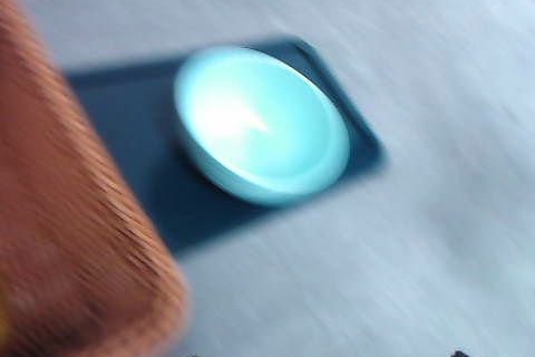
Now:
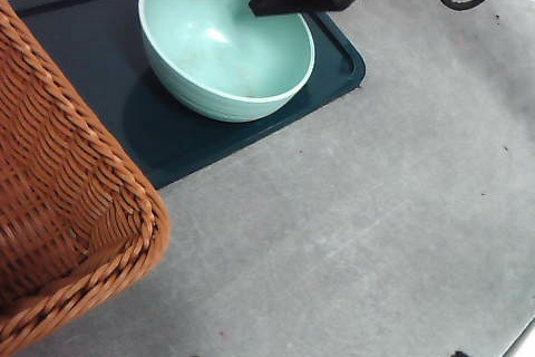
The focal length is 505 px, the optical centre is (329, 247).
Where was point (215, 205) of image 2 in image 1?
[230, 281]
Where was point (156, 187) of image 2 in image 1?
[177, 262]
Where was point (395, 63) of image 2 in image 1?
[413, 153]
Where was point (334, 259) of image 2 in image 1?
[341, 343]
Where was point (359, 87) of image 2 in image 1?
[378, 174]
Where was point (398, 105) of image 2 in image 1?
[414, 193]
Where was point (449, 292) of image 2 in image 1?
out of view
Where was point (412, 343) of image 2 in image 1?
out of view
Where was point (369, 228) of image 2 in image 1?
[378, 313]
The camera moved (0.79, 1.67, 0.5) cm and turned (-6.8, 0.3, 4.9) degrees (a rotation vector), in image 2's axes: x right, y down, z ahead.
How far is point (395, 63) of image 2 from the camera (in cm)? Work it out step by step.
Same point in image 1: (413, 153)
Lens distortion: small
Corrected for the turn = (413, 153) rotated by (6.8, -0.3, -4.9) degrees = (402, 82)
Parallax in y = 82 - 63 = 19 px
Pixels from centre = 82 - 247 = -165 px
Depth = (focal length * move down - pixels from centre * move ahead) / parallax = (505 * 1.67 - (-165) * 0.5) / 19 = (843.35 - (-82.5)) / 19 = 925.85 / 19 = 48.7 cm
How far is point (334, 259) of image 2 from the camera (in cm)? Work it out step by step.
Same point in image 1: (341, 343)
Lens distortion: small
Corrected for the turn = (341, 343) rotated by (6.8, -0.3, -4.9) degrees = (344, 281)
Parallax in y = 281 - 259 = 22 px
Pixels from centre = 281 - 247 = 34 px
Depth = (focal length * move down - pixels from centre * move ahead) / parallax = (505 * 1.67 - 34 * 0.5) / 22 = (843.35 - 17) / 22 = 826.35 / 22 = 37.6 cm
